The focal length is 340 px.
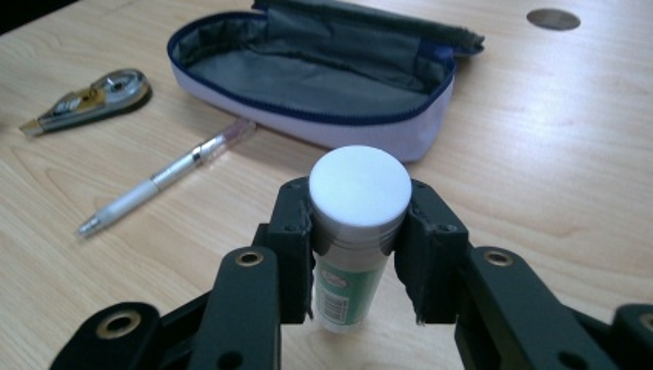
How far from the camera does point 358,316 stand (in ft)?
0.433

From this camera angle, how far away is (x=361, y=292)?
10.3 cm

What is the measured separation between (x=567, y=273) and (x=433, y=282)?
0.147m

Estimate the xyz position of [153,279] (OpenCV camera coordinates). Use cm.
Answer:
(-9.8, 5.4, 18.9)

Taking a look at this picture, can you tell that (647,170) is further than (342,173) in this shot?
Yes

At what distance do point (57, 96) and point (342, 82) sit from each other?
0.266 meters

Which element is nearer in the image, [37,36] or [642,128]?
[642,128]

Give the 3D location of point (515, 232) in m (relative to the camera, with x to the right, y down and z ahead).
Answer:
(0.110, 0.028, 0.194)

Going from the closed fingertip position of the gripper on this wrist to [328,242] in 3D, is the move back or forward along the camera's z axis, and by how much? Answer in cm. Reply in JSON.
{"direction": "back", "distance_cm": 2.8}

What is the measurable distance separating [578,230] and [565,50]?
0.204 metres

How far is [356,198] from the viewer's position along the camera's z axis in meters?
0.082

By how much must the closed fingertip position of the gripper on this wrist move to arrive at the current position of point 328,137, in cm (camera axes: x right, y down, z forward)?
(-0.7, -3.6, 10.1)

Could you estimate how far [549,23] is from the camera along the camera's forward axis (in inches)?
13.36

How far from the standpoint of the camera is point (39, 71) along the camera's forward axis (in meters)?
0.342

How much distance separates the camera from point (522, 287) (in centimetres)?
6.1

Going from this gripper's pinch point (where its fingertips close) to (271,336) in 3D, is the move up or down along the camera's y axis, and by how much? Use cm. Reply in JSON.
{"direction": "down", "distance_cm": 1.6}

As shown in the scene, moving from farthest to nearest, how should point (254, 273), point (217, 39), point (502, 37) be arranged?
point (502, 37), point (217, 39), point (254, 273)

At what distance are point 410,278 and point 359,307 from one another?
0.042 metres

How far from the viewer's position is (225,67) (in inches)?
11.63

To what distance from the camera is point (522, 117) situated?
254 mm

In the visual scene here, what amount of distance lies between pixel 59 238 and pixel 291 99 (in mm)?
182

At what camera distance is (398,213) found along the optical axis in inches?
3.12

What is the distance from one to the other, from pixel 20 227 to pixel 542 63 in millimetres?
423

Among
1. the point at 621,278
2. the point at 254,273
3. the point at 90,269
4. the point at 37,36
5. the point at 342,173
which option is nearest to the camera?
the point at 254,273

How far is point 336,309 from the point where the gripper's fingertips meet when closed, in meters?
0.040

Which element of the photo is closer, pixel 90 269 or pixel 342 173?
pixel 342 173

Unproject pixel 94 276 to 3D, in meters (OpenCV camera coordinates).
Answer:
(-0.134, 0.053, 0.192)
